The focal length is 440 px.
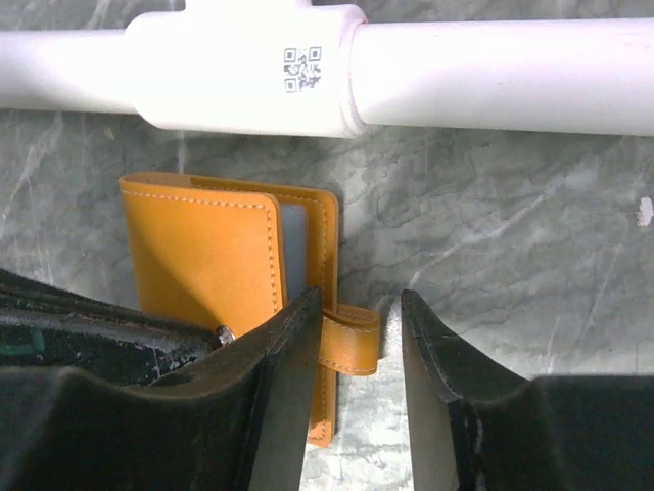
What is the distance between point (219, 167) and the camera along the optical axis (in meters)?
0.17

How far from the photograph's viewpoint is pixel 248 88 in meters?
0.12

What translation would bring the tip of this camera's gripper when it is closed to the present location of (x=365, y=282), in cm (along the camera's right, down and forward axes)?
(0.2, -0.5, 0.6)

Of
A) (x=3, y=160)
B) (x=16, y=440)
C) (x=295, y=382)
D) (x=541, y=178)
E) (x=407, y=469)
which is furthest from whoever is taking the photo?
(x=3, y=160)

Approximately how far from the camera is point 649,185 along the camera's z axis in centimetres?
11.2

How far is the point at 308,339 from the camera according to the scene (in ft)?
0.39

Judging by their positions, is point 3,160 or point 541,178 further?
point 3,160

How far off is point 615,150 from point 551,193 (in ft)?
0.07

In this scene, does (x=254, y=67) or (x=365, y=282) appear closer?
(x=254, y=67)

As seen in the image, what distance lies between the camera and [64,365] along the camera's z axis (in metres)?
0.14

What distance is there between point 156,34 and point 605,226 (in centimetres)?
13.8

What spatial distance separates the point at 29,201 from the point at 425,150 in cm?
17.8

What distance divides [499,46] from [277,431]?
0.09 meters

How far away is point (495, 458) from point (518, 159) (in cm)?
10.3

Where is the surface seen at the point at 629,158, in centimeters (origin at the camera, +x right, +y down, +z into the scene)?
(8.3, -2.4, 11.2)

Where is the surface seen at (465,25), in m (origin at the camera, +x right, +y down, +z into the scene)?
(0.033, -0.053, 0.102)

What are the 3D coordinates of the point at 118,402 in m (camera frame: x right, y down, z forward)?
(-0.018, 0.014, 0.041)

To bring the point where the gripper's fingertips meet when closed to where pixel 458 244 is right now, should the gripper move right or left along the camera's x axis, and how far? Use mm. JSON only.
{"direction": "right", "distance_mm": 31}

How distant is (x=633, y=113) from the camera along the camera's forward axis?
89mm

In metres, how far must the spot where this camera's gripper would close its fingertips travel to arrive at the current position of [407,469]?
0.08

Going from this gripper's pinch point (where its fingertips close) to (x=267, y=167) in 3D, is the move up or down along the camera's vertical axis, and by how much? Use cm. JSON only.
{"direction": "up", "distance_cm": 4.5}

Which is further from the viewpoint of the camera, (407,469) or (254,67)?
(407,469)

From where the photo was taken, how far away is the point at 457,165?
0.431 feet

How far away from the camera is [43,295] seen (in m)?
0.14

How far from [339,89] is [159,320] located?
0.317 feet

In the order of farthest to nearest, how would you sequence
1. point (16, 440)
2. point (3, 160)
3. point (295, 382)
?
point (3, 160) → point (295, 382) → point (16, 440)

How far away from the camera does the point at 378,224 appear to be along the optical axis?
147 mm
